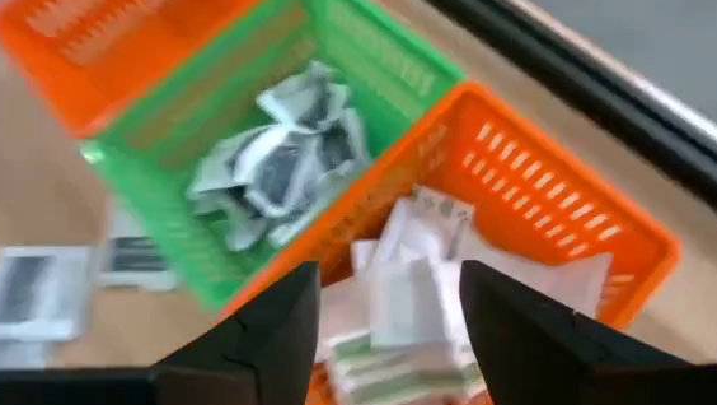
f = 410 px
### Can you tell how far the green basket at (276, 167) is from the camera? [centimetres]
Seen from the camera, the green basket at (276, 167) lies at a depth of 22.3 centimetres.

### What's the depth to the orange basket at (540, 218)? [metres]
The orange basket at (540, 218) sits 0.206 metres from the camera.

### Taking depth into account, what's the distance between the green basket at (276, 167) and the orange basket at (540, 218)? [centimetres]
The distance separating the green basket at (276, 167) and the orange basket at (540, 218) is roughly 13.9 centimetres.

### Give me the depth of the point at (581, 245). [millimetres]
The point at (581, 245) has a depth from the camera of 197 millimetres.

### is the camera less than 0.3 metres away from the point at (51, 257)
yes

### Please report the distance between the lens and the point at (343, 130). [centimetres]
The point at (343, 130) sits 23.5 centimetres from the camera.

